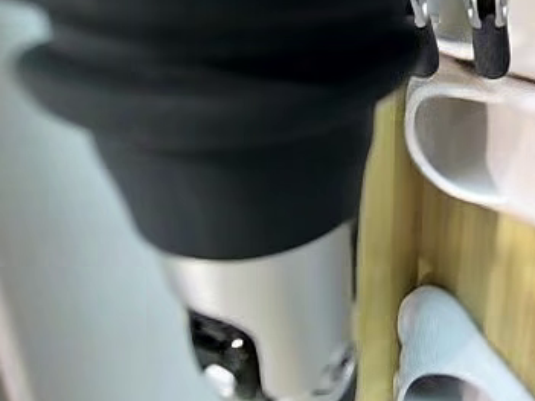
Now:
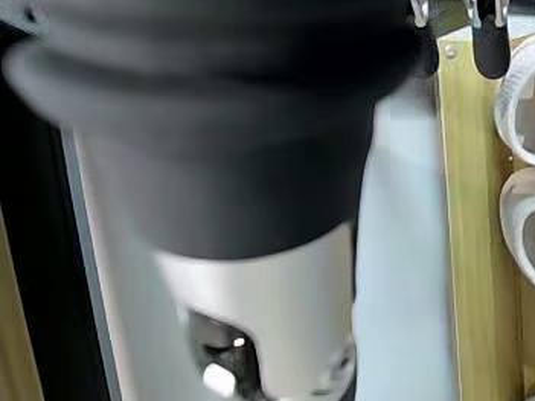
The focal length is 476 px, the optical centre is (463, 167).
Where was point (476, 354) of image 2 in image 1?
[373, 243]
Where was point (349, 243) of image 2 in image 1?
on the gripper
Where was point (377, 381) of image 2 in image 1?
hidden
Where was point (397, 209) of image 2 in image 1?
hidden
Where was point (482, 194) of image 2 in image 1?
hidden
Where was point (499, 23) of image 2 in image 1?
on the gripper
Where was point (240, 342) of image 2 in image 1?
on the gripper
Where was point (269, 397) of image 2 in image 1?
on the gripper
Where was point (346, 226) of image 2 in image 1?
on the gripper
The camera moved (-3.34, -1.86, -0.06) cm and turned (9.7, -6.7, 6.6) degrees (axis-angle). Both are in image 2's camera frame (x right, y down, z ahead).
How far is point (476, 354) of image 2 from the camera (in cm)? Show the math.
Match in image 1: (373, 243)
Lens distortion: small
Corrected for the turn = (373, 243) rotated by (-9.7, 6.7, -6.6) degrees = (441, 334)
Disparity in x = 441 - 476 = -35 px
Pixels from centre = 441 - 463 = -22 px
Depth = (focal length * move right - pixels from centre * move ahead) / disparity = (476 * (-3.34) - (-22) * (-0.06)) / (-35) = (-1589.84 - 1.32) / (-35) = -1591.16 / (-35) = 45.5 cm
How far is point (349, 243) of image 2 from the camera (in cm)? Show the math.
Match in image 1: it moves with the camera, so can't triangulate
Estimated depth: about 6.2 cm
